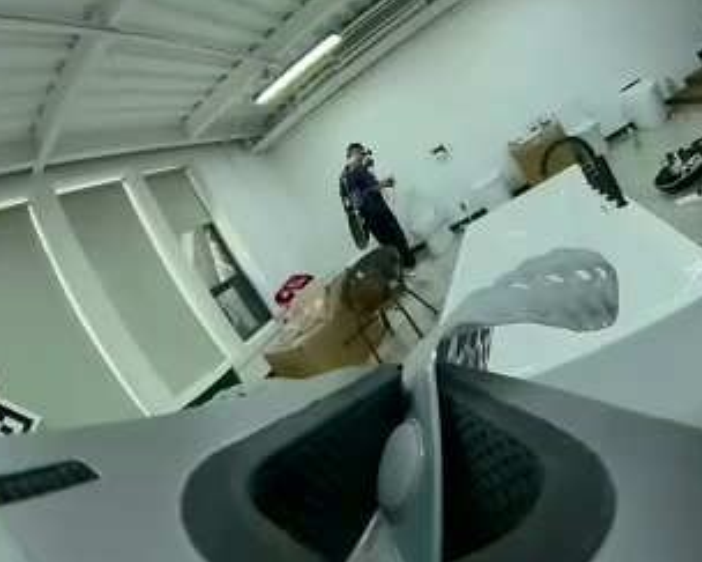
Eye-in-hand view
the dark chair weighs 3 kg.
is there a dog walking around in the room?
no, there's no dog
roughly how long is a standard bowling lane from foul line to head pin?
about 18 metres (60 feet)
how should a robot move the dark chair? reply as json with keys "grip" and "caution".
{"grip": "hold the backrest or frame firmly", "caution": "lift it slowly and keep the legs from catching on things nearby"}
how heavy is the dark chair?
3 kg
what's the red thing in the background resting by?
the red thing is by the big cardboard box near the windows.
Is pixel <197, 248> further back in the scene than pixel <509, 350>?
yes
